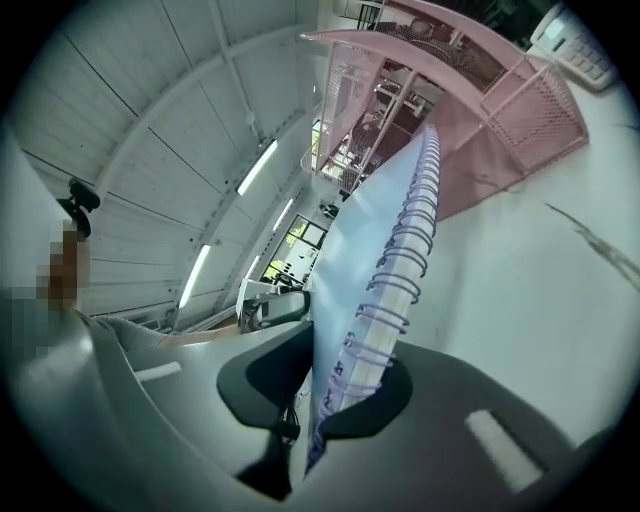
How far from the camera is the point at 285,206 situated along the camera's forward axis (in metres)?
4.42

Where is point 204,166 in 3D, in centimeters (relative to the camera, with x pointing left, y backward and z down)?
(165.7, -168.1, -120.4)

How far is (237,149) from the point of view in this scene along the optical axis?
2.06m

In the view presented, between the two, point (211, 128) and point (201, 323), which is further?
point (201, 323)

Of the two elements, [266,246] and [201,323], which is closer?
[201,323]

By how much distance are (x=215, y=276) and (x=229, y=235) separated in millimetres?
1168

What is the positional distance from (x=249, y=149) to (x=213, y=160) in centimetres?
79.6

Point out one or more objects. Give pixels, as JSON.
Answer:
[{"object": "organizer", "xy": [479, 90]}, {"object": "spiral binding", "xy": [396, 289]}]

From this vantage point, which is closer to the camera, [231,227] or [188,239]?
[188,239]

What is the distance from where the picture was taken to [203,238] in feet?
7.77

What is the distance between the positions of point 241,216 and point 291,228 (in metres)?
1.56

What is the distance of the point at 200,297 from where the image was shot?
10.042ft

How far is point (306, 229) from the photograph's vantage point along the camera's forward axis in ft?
14.52

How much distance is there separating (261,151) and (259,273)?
3.37 meters

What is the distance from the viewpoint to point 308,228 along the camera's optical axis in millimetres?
4421

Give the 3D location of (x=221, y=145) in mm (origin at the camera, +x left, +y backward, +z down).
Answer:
(1464, -1729, -1555)

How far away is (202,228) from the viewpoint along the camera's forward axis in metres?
2.28

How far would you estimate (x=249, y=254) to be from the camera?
424.0 cm
